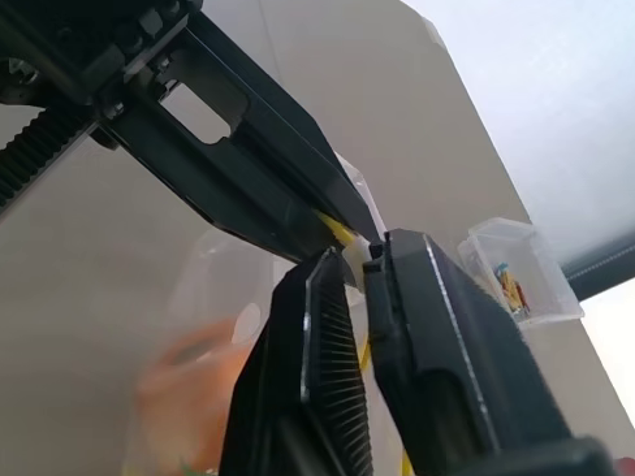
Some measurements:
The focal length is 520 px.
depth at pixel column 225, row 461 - 7 cm
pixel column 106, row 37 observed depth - 10 cm
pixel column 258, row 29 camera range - 43 cm
